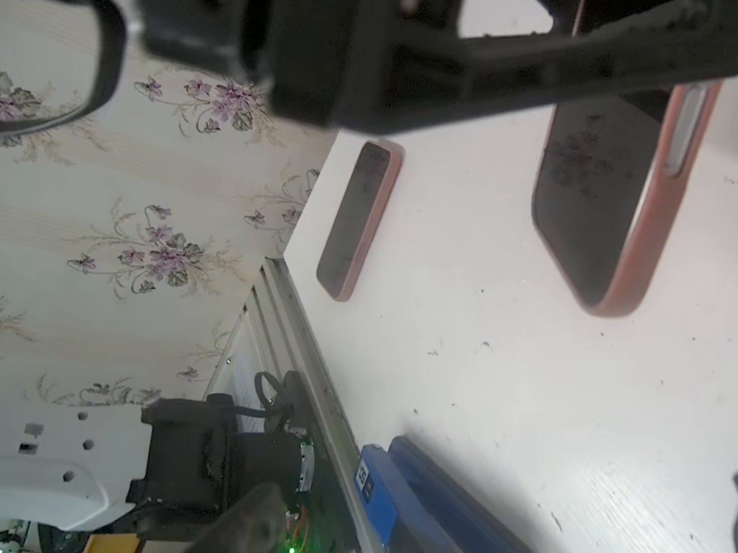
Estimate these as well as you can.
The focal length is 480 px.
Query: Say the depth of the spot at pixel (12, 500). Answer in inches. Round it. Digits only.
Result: 14
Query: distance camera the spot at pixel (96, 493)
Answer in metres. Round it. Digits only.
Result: 0.37
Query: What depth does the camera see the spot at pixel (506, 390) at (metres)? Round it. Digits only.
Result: 0.30
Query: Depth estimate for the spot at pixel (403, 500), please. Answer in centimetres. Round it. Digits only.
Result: 30
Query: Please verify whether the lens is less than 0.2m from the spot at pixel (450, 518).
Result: No
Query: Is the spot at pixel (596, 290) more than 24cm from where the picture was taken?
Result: No
